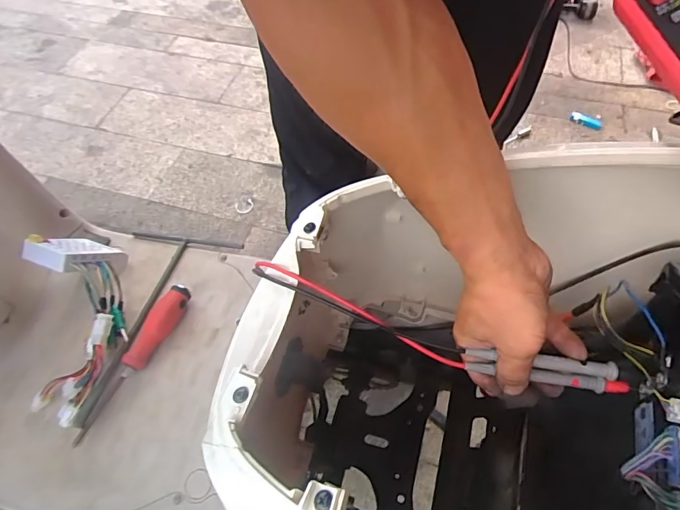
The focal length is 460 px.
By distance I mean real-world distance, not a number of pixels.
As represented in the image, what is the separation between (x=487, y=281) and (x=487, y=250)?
0.88 inches

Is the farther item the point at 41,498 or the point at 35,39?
the point at 35,39

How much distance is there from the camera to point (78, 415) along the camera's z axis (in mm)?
516

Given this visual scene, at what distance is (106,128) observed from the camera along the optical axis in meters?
1.287

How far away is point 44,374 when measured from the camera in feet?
1.900

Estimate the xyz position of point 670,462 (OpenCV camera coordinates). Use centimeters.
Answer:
(21.8, 13.7, 30.2)

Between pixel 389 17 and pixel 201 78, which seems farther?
pixel 201 78

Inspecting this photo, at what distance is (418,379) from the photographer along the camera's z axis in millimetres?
612

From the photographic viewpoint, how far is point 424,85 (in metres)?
0.245

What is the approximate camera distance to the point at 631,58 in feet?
4.444

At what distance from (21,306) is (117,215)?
54.4cm

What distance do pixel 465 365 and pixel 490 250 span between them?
10.7 cm

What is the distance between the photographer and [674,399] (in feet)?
1.041

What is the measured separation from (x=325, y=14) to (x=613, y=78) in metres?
1.461

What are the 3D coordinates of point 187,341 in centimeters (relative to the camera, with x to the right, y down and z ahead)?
(-19.1, 10.8, 57.3)

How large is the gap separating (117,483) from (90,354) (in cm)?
14.7

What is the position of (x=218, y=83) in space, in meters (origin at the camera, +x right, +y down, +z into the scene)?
(-0.374, -0.530, 1.413)

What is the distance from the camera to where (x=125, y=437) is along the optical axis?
515 mm

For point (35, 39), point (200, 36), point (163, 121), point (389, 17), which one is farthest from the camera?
point (35, 39)

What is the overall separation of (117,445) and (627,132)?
1.362 m

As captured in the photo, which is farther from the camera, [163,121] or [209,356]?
[163,121]

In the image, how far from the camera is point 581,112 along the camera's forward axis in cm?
127.0

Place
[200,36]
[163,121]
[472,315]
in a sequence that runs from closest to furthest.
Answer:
[472,315] < [163,121] < [200,36]
